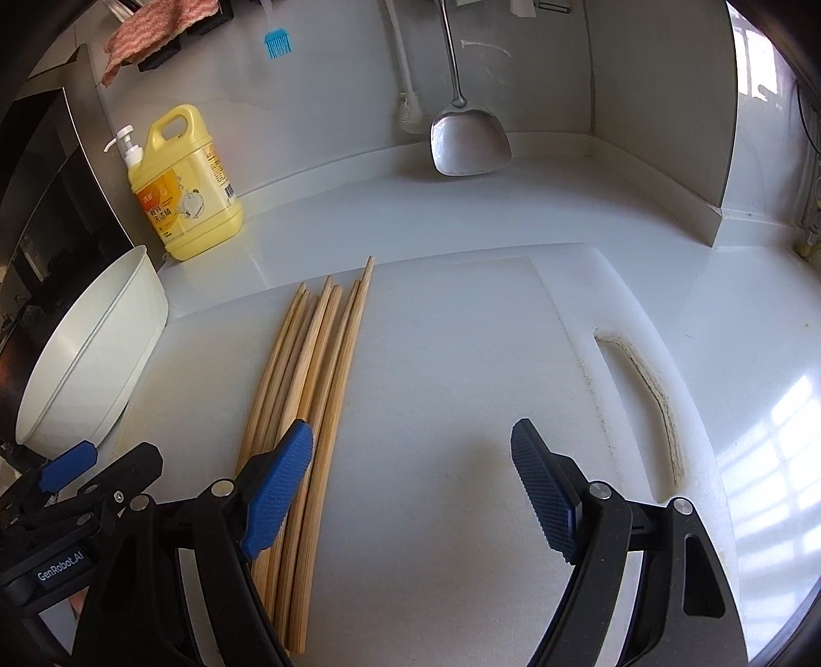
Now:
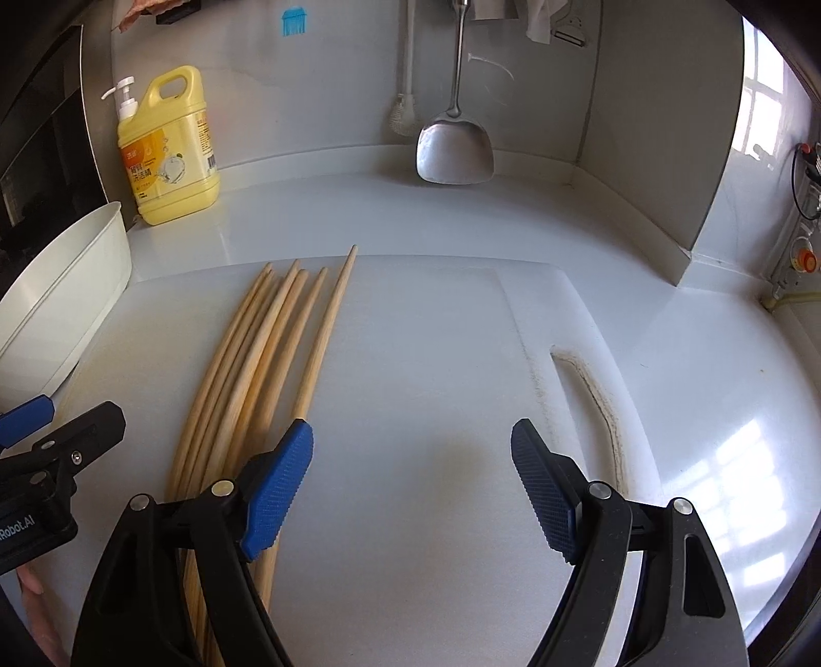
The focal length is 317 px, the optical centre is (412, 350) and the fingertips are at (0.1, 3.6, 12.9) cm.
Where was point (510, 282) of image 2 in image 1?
[545, 268]
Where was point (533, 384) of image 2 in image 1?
[581, 371]
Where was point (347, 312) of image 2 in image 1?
[381, 321]
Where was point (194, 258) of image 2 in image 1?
[229, 287]
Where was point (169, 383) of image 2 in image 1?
[217, 412]
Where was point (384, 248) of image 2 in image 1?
[414, 251]
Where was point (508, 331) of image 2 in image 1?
[549, 319]
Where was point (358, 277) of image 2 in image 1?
[390, 285]
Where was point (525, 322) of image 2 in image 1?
[565, 308]
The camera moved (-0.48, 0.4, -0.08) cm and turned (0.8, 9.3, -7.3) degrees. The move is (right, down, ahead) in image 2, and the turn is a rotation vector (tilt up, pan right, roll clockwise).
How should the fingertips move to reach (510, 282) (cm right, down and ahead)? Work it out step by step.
Match in image 1: (545, 268)
Lens distortion: too large to triangulate
Depth ≈ 20.3 cm
Right of the camera ≈ 6.6 cm
Down from the camera ≈ -4.6 cm
Offset = (right, down, depth) - fingertips = (6.6, -4.6, 20.3) - (0.1, 3.6, 12.9) = (6.5, -8.2, 7.4) cm
Between the fingers? no
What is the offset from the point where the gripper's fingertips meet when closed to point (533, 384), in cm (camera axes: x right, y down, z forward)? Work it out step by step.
Match in image 1: (581, 371)
Lens distortion: too large to triangulate
Depth ≈ 15.0 cm
Right of the camera ≈ 6.1 cm
Down from the camera ≈ 1.7 cm
Offset = (right, down, depth) - fingertips = (6.1, 1.7, 15.0) - (0.1, 3.6, 12.9) = (6.0, -1.9, 2.1) cm
Between the fingers? no
